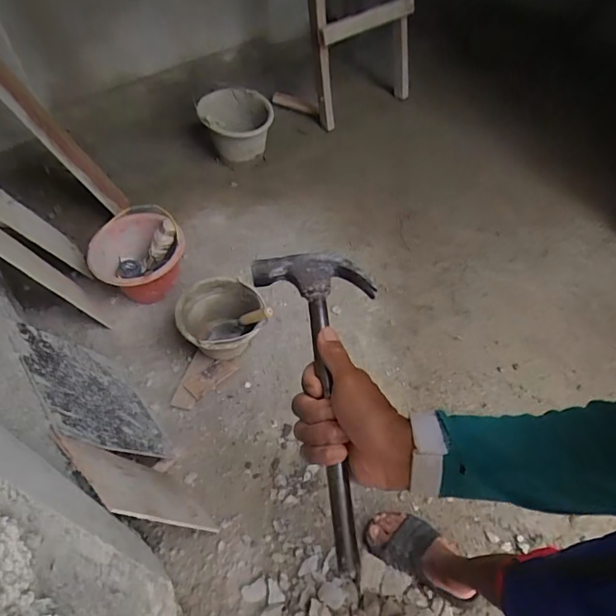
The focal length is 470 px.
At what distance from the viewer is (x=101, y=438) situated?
3.557ft

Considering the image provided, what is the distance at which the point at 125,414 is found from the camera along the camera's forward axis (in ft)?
4.247

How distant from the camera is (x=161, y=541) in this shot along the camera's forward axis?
1.197 meters

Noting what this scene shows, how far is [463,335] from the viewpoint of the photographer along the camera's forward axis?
1.681 m

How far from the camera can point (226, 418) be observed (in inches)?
56.96

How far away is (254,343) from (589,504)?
4.356ft

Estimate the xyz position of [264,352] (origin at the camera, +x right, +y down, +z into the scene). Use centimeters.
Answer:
(-14.9, 15.2, 162.9)

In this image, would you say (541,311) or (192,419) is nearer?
(192,419)

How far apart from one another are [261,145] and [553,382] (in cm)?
194.2

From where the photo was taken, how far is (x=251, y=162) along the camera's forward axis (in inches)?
105.00

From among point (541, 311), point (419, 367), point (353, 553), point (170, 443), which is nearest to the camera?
point (353, 553)

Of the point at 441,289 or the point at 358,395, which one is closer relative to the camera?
the point at 358,395

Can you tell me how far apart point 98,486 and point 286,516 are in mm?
558

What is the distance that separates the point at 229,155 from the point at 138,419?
1666mm

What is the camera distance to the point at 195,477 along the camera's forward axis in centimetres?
131.2

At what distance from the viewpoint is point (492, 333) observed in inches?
67.59

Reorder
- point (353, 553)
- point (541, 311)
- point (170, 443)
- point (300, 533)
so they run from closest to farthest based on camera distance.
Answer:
point (353, 553)
point (300, 533)
point (170, 443)
point (541, 311)

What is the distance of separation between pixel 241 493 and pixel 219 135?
1.805 m

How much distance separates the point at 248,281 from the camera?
1.644m

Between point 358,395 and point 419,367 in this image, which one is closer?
point 358,395

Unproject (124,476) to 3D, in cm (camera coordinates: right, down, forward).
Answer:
(-39.2, 35.8, 100.9)

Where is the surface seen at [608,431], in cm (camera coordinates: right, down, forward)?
(24.5, 10.1, 38.7)

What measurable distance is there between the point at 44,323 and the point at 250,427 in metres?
0.827
